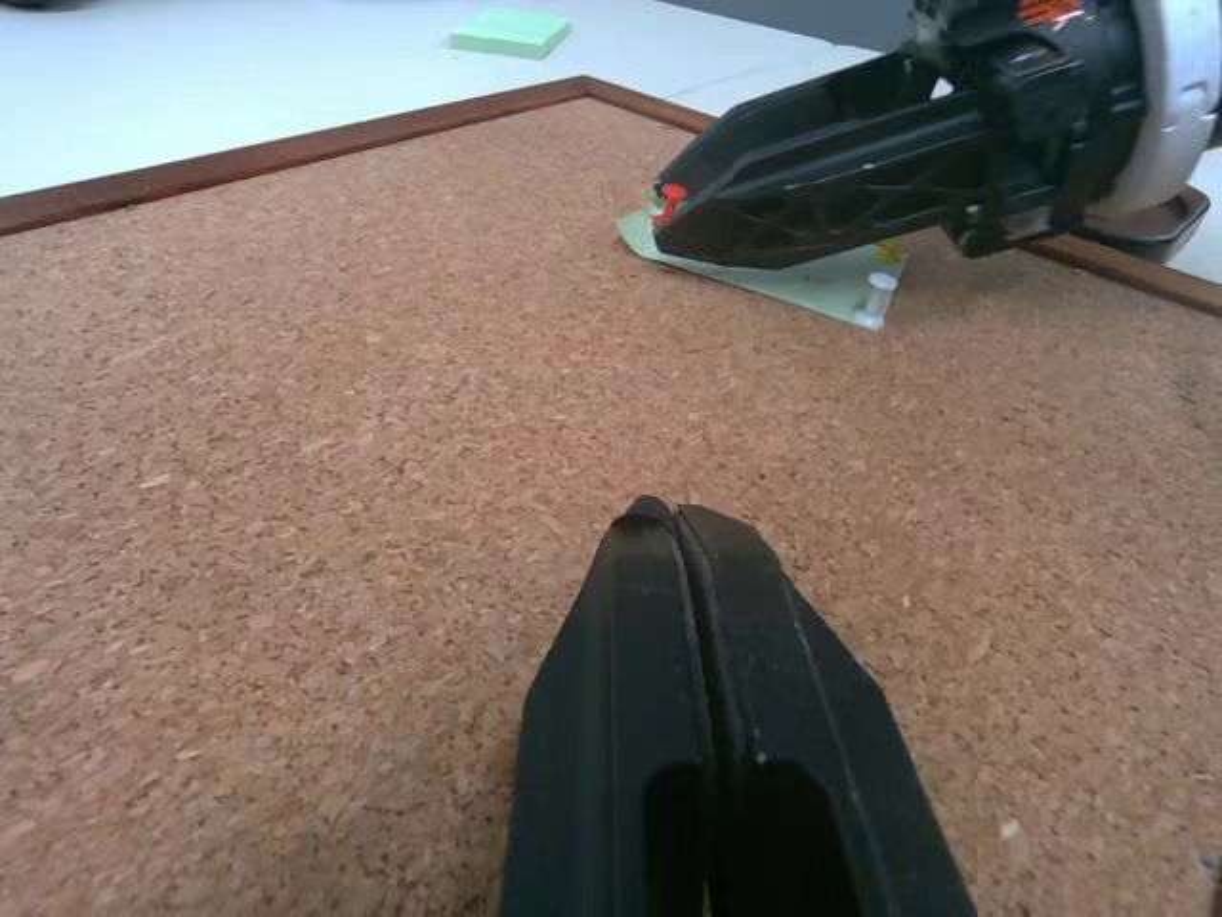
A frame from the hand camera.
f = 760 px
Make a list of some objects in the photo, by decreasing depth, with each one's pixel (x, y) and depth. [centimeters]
green sticky note pad: [516, 33]; 41.3 cm
yellow push pin: [890, 251]; 21.7 cm
green sticky note: [839, 287]; 19.7 cm
white push pin: [871, 314]; 18.7 cm
brown cork board: [308, 474]; 12.7 cm

